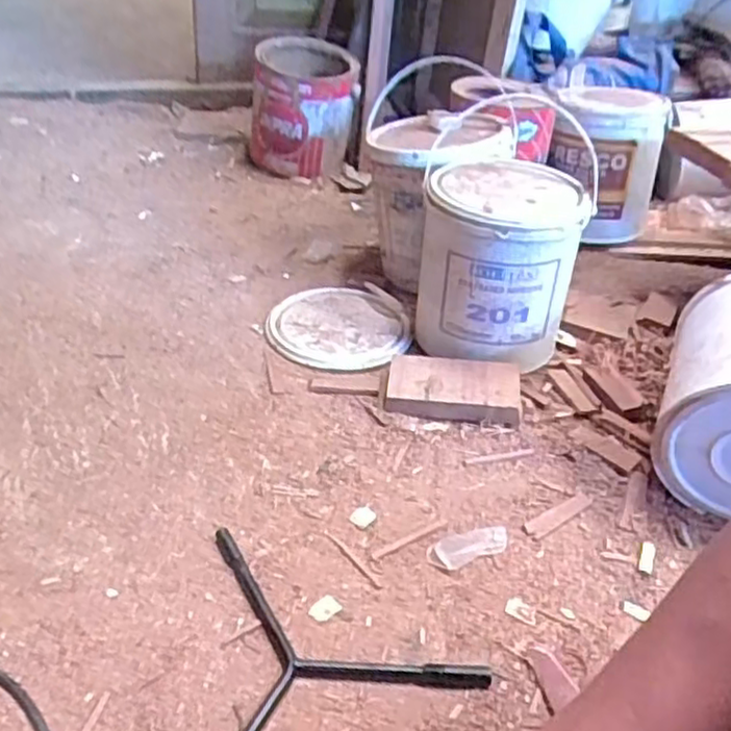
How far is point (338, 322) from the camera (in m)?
0.901
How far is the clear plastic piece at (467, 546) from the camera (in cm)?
64.6
